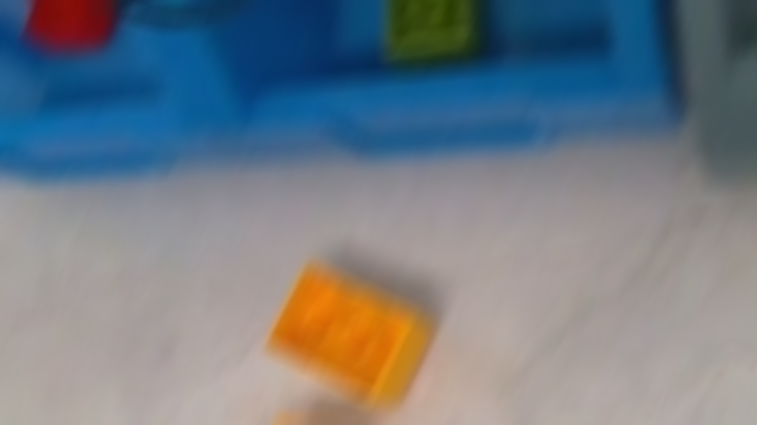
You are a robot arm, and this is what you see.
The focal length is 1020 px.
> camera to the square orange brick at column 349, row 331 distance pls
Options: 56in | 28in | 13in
13in
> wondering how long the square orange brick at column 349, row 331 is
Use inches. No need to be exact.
2in.
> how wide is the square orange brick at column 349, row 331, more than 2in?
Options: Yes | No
No
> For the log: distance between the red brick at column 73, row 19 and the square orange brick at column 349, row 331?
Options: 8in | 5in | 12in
8in
